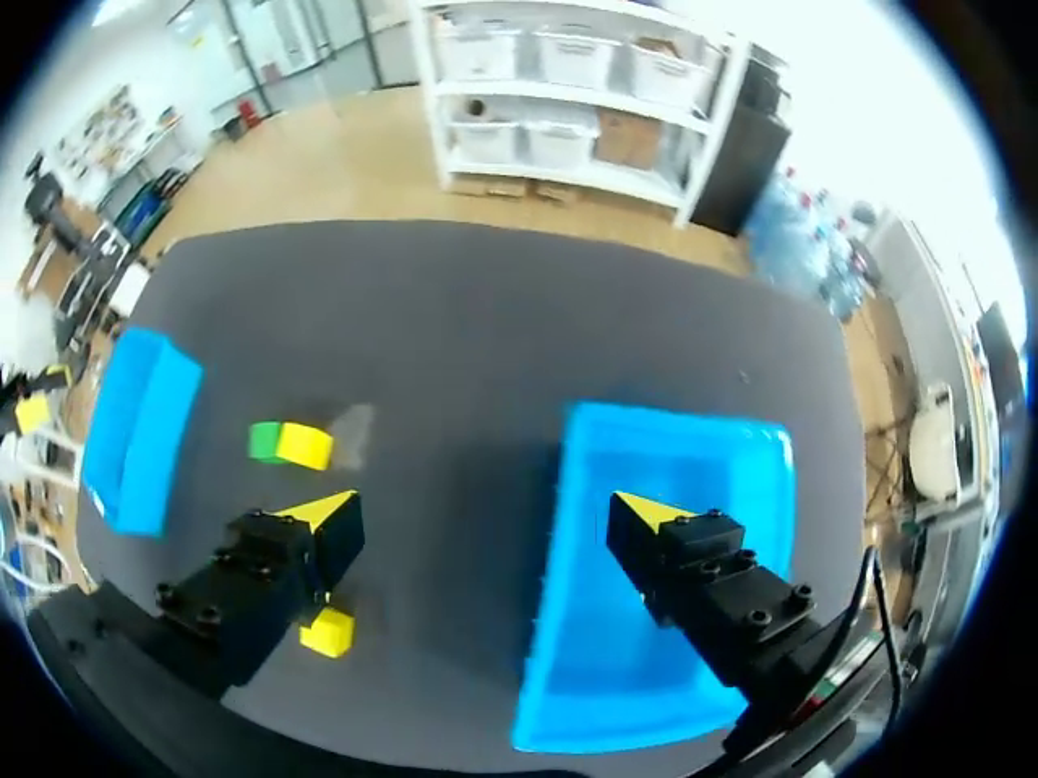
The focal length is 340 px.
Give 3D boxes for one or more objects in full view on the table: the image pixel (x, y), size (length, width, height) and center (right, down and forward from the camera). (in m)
- yellow cube: [300, 444], [0.038, 0.031, 0.031], [-0.170, 0.049, 0.236] m

